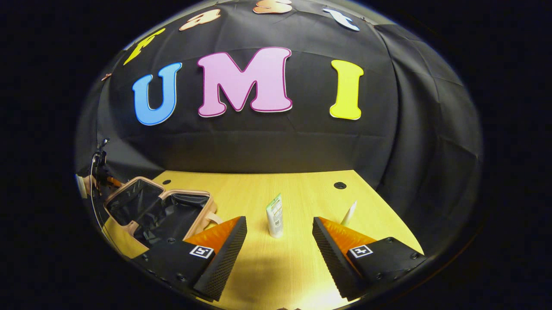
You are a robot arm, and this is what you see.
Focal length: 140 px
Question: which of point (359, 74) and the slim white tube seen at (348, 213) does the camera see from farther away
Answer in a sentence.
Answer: I'd go with point (359, 74).

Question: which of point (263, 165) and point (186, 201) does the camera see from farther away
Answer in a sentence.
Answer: I'd go with point (263, 165).

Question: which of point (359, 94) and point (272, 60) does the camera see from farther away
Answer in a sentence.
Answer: I'd go with point (359, 94).

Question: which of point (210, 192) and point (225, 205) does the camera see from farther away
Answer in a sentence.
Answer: I'd go with point (210, 192).

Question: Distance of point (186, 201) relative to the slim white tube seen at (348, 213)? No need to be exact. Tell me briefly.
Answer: Close to 50 centimeters.

